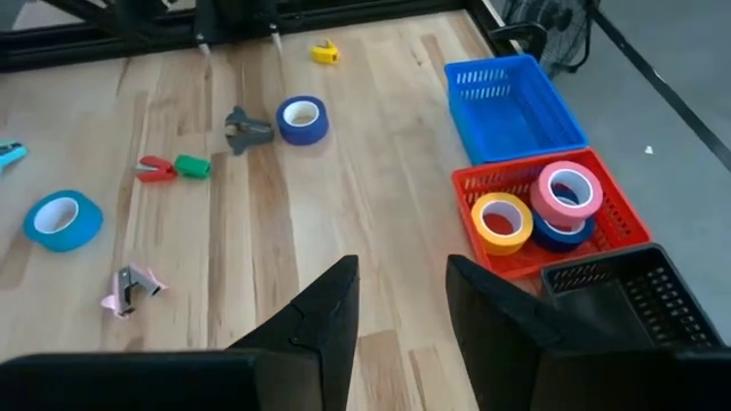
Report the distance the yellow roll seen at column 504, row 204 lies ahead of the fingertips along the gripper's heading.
26 cm
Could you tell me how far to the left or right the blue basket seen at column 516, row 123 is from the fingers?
17 cm right
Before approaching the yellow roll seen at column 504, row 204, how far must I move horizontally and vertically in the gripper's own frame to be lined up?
12 cm right; 8 cm down
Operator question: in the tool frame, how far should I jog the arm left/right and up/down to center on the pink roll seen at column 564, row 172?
18 cm right; 4 cm down
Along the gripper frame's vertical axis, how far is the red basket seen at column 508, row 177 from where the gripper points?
5 cm down
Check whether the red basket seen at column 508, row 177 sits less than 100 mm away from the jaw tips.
No
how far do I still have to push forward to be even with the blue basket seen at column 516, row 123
38 cm
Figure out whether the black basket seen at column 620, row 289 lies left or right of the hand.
Right
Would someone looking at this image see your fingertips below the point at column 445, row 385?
No
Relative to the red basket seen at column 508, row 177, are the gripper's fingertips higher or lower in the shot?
Lower
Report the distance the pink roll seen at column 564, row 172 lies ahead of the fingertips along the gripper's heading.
26 cm
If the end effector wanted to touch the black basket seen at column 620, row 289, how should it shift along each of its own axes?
23 cm right; 14 cm down; 20 cm forward
